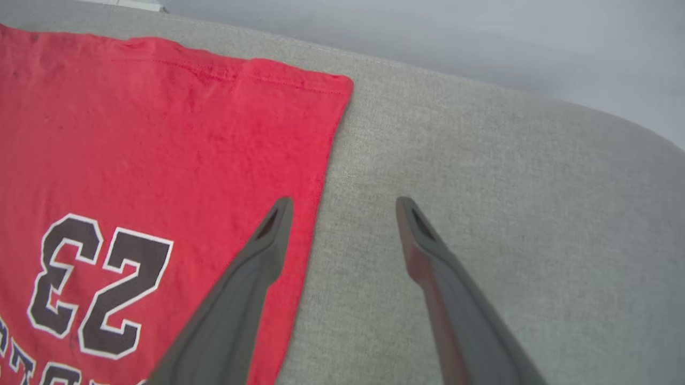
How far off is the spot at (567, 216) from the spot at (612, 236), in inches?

~1.6 inches

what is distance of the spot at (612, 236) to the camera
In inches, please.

~7.4 inches

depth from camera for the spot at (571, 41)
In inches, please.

~12.3 inches

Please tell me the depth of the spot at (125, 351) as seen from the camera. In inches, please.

~6.5 inches

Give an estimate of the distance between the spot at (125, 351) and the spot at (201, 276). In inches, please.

~2.8 inches

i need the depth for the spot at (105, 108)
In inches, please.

~7.7 inches

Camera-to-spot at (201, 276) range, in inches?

~6.9 inches

